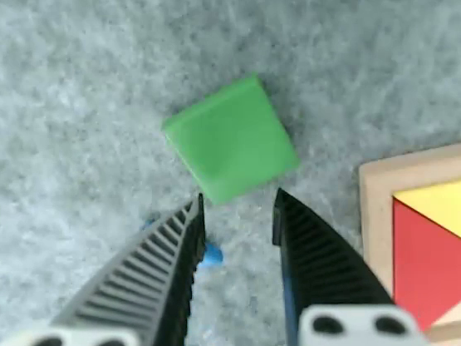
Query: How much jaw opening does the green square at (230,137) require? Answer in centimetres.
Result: 3.8 cm
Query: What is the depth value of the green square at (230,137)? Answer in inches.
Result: 5.2 in
